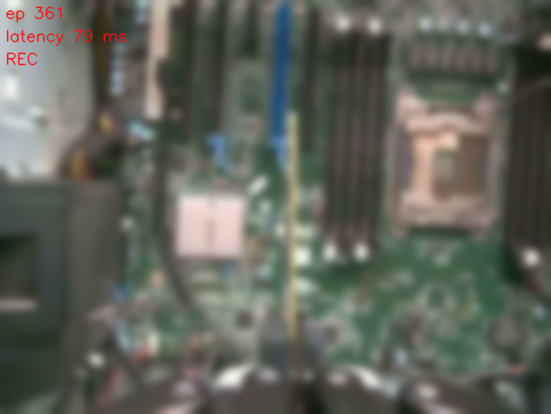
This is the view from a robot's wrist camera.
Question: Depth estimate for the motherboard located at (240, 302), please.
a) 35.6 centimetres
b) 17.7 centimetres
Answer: a

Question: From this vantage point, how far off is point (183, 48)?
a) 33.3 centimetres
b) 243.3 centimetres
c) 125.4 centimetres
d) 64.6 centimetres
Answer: a

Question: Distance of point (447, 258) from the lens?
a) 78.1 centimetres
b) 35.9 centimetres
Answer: b

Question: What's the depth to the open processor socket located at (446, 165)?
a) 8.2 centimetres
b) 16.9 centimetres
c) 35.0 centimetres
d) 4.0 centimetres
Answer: c

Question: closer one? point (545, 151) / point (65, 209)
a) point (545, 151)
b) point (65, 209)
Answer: b

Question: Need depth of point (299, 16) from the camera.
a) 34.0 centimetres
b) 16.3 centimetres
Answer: a

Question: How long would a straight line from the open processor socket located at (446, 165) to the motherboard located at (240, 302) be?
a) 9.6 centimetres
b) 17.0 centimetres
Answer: b

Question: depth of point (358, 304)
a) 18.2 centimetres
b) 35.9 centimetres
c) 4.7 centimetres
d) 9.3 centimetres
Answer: b

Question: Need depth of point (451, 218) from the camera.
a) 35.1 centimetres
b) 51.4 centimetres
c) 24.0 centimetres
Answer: a

